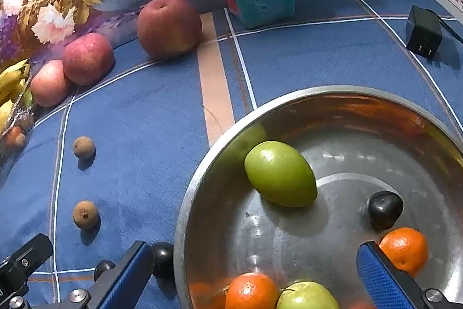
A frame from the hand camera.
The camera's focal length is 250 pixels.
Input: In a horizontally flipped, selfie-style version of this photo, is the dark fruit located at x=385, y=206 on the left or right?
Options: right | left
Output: left
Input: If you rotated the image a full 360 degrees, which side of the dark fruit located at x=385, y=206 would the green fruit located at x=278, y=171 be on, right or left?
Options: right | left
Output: left
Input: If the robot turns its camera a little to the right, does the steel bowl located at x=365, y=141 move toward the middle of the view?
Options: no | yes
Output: yes
